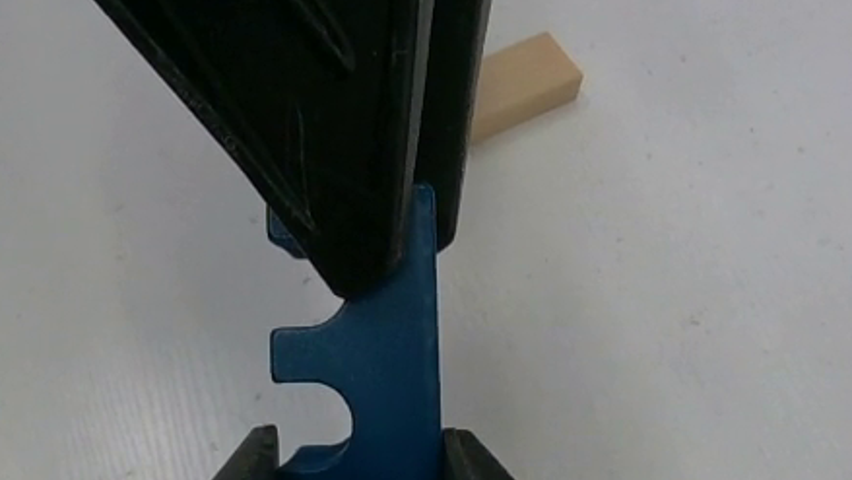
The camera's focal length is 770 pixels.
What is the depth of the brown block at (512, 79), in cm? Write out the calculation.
Physical size ≈ 3.4 cm
Edge pixels: (500, 50), (530, 118)
Size in the image = sqrt((530 - 500)^2 + (118 - 50)^2) = 74 px
Distance from the camera = focal length * physical size / size in the image = 770 * 3.4 / 74 = 35.4 cm
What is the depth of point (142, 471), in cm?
27.0
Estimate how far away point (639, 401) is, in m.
0.276
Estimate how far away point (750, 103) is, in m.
0.334
